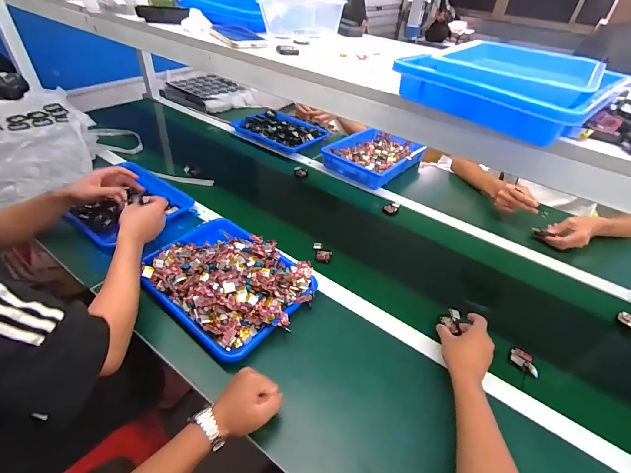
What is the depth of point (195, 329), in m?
0.652
